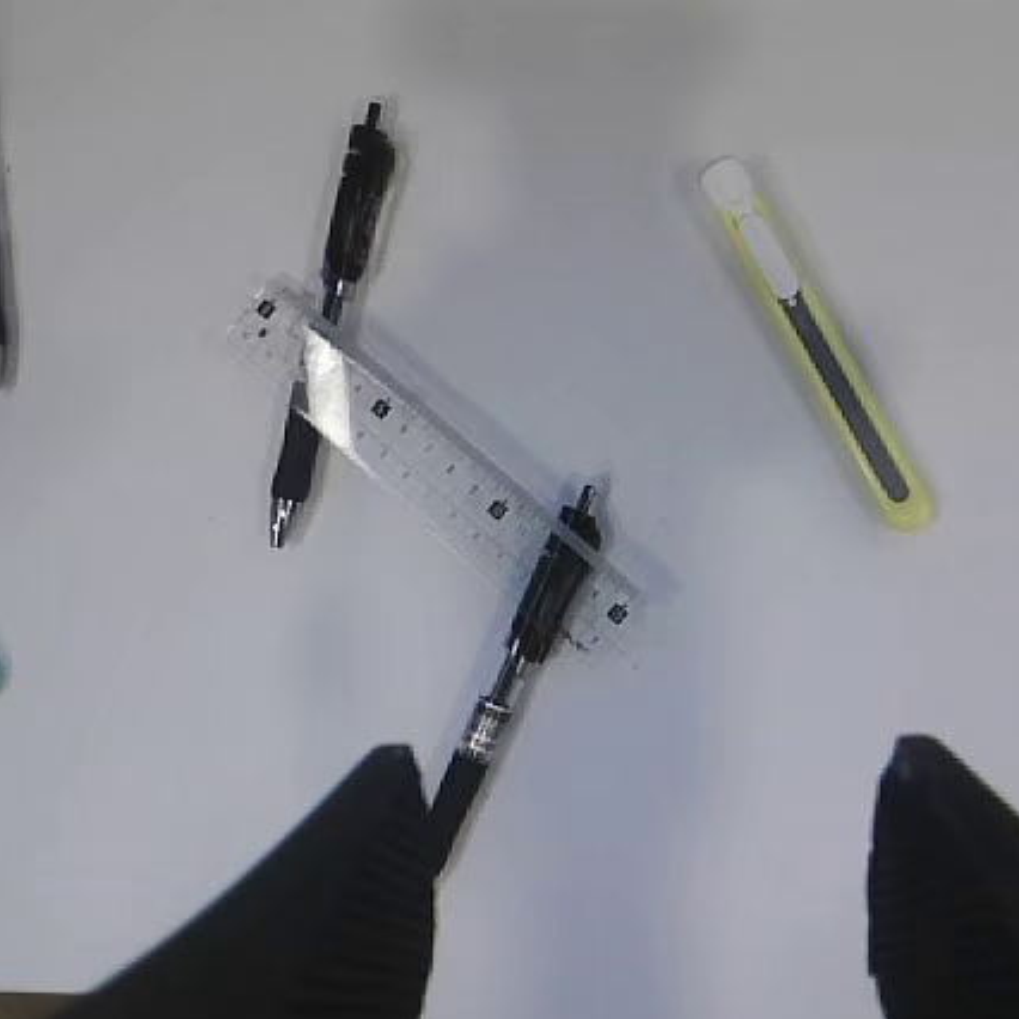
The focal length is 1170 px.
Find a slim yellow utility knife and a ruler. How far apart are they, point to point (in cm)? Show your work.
Slim yellow utility knife: pixel (816, 340), depth ~ 35.9 cm
Ruler: pixel (369, 407), depth ~ 37.2 cm
Offset in the image plane ~ 14.1 cm
Depth offset = 37.2 - 35.9 = 1.3 cm
Total distance = sqrt(offset in the image plane**2 + depth offset**2) = sqrt(14.1**2 + 1.3**2) = 14.2 cm
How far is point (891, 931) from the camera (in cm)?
11.0
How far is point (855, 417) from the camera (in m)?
0.357
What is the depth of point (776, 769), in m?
0.363
